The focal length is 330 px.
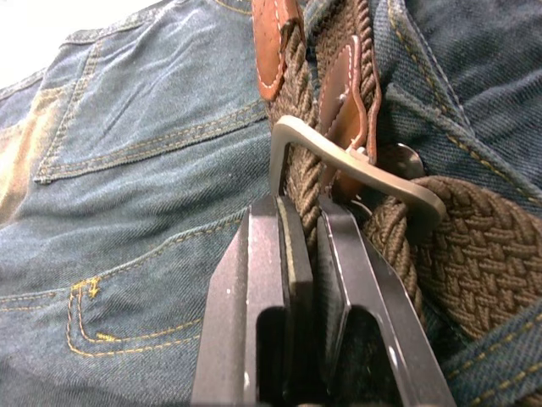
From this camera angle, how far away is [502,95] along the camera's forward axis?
106mm

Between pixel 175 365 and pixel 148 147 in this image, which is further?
pixel 148 147

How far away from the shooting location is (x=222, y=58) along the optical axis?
20.9 cm

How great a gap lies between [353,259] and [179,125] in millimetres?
156

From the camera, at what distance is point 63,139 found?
255 mm

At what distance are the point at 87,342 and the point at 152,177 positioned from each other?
0.083 m

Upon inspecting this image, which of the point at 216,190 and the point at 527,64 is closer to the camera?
the point at 527,64

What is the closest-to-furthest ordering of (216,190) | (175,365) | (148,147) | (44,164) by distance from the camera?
(175,365) → (216,190) → (148,147) → (44,164)

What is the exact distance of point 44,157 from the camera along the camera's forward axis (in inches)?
9.95

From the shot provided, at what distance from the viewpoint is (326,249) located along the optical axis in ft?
0.223

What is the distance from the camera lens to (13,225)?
22.9 cm

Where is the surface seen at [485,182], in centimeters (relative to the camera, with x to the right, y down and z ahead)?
(6.3, -0.6, 9.5)

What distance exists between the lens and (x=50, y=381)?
14.4 centimetres

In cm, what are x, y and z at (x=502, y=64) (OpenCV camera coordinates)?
(7.8, -4.6, 11.0)

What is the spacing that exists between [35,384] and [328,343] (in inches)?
6.07

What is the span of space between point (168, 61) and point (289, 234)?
215mm

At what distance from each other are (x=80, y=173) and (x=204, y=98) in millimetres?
99

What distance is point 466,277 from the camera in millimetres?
77

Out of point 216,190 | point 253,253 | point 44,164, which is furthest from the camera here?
point 44,164

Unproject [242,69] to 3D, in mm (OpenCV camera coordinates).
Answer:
(-15, -77, 194)

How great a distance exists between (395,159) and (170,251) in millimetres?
100

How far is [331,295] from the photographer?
0.204 ft

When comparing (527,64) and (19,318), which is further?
(19,318)
